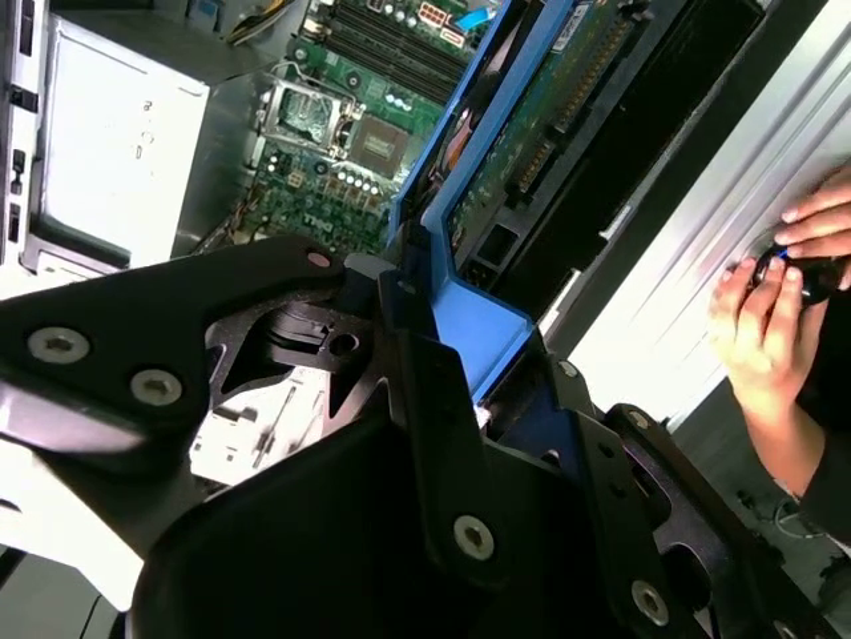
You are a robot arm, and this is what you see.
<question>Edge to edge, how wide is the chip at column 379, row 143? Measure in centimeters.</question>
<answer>4.2</answer>
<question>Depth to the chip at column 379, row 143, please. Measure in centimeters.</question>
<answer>42.7</answer>
